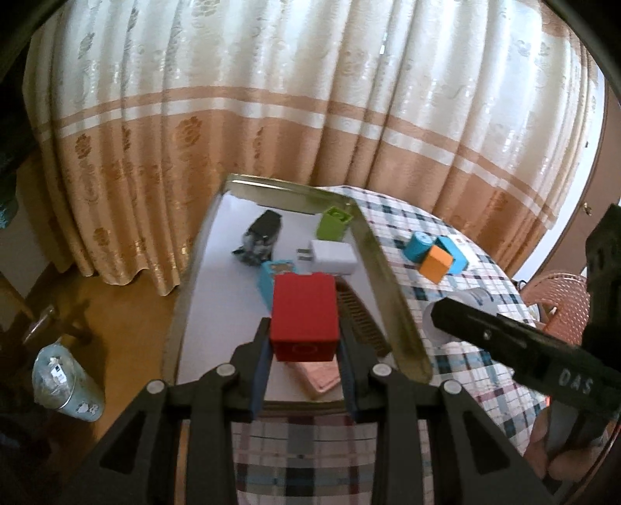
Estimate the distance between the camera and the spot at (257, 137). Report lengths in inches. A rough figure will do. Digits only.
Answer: 17
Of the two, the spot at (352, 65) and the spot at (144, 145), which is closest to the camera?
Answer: spot at (352, 65)
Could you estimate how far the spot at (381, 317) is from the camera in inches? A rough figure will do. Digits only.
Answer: 9
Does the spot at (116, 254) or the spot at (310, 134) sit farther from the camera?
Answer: spot at (116, 254)
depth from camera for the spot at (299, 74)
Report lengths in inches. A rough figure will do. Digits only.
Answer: 16
